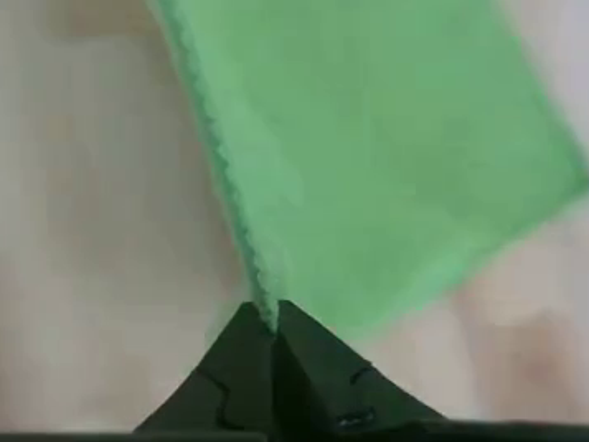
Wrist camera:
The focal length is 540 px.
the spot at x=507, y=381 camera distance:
307 mm
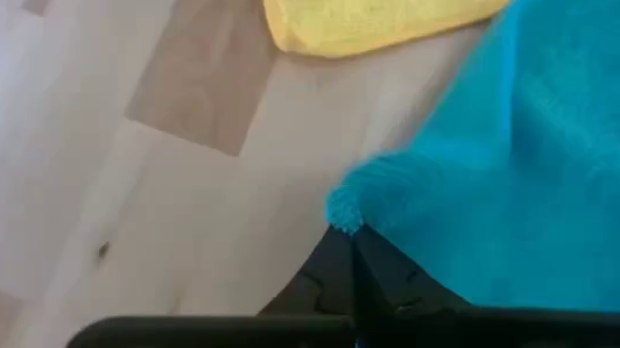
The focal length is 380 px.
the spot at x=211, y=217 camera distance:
141 mm
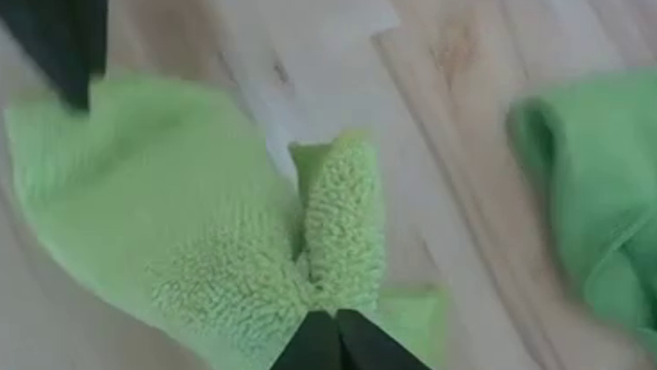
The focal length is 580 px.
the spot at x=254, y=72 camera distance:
296 mm
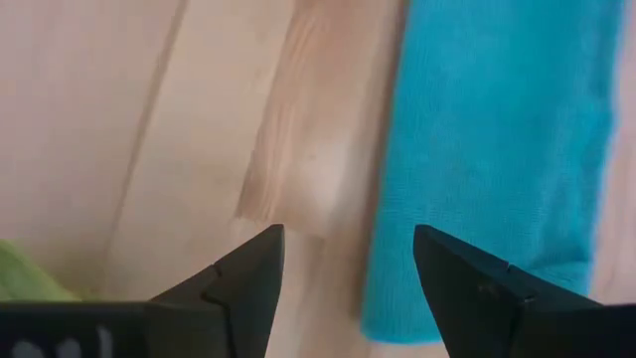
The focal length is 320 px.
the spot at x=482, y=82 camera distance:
175 mm
